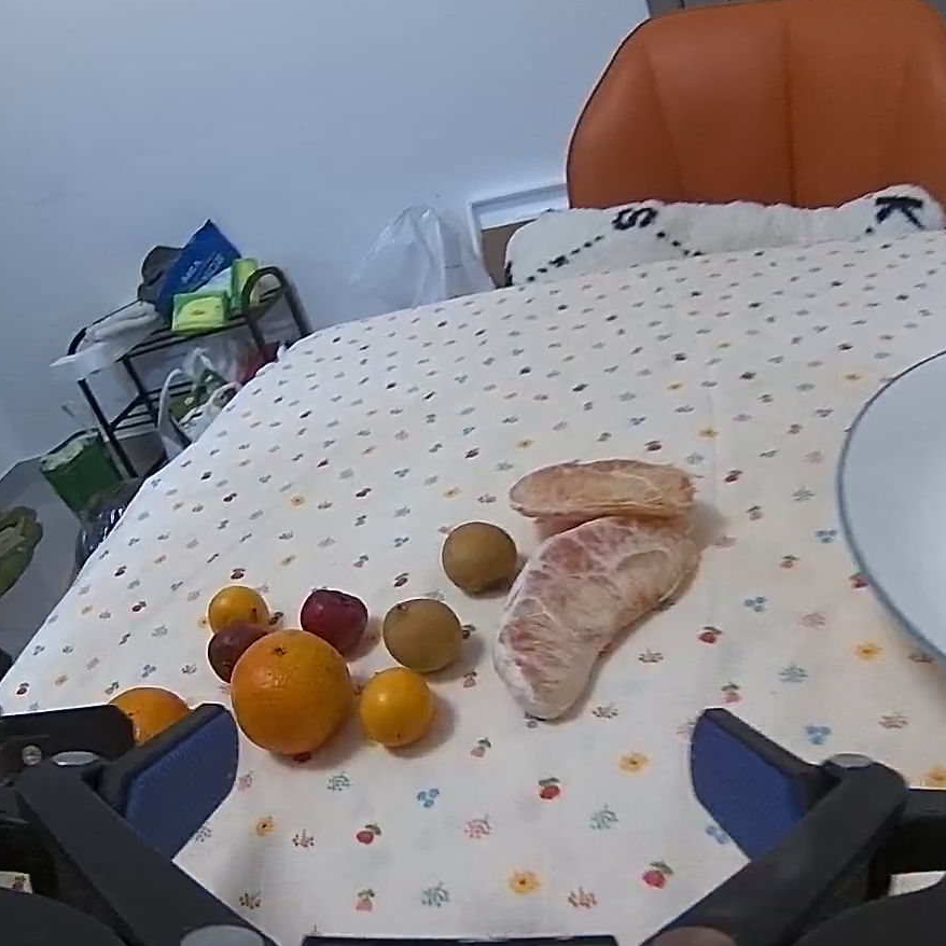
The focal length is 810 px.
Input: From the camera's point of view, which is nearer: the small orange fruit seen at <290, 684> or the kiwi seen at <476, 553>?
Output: The small orange fruit.
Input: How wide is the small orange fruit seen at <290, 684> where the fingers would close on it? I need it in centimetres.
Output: Approx. 4.0 cm.
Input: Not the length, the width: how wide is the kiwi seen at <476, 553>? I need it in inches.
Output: Approx. 1.1 in.
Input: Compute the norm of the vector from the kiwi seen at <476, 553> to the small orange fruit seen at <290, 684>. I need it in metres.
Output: Approx. 0.085 m.
